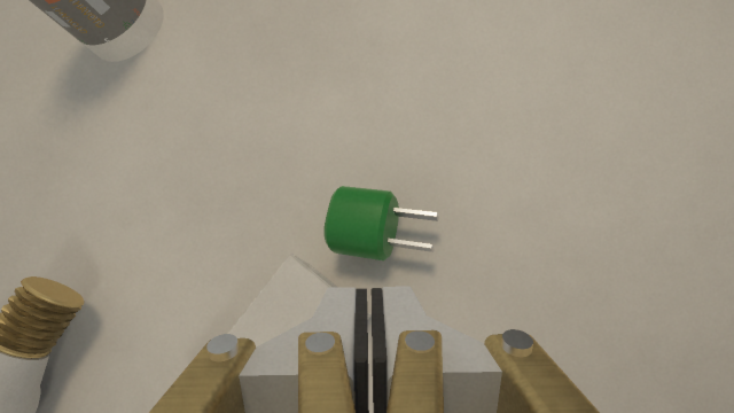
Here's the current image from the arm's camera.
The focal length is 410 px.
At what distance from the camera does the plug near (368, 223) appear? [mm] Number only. 152
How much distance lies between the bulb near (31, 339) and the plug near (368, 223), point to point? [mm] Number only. 148
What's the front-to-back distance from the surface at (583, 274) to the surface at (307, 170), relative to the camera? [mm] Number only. 44
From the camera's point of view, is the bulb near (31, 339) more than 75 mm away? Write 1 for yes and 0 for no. 1
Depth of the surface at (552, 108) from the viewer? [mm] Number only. 176
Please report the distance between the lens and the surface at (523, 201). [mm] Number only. 166
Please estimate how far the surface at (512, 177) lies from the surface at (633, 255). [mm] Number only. 52
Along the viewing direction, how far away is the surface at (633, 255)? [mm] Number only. 149
